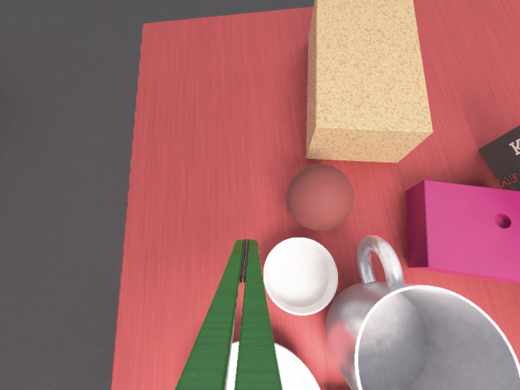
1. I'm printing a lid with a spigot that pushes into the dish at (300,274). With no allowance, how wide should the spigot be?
roughly 0.06 m
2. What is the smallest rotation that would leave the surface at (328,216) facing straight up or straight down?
roughly 49°
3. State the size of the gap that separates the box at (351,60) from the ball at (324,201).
roughly 0.02 m
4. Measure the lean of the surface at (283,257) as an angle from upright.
roughly 90°
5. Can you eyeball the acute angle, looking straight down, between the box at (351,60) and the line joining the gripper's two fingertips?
roughly 87°
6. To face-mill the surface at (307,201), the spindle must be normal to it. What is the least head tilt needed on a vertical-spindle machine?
roughly 37°
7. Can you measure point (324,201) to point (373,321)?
roughly 0.10 m
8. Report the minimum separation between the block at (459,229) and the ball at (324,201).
roughly 0.06 m
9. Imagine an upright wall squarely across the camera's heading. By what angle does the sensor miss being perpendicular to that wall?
roughly 17°
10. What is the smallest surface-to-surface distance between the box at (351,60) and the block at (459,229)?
roughly 0.03 m
